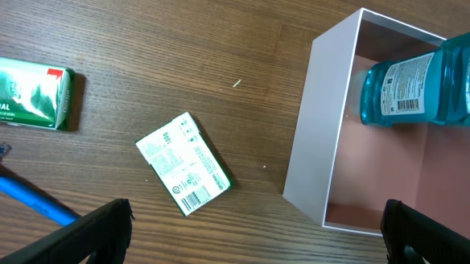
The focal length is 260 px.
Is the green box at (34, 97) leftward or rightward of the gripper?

left

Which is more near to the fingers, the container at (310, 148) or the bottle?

the container

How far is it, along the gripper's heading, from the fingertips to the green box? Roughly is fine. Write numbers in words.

thirteen centimetres

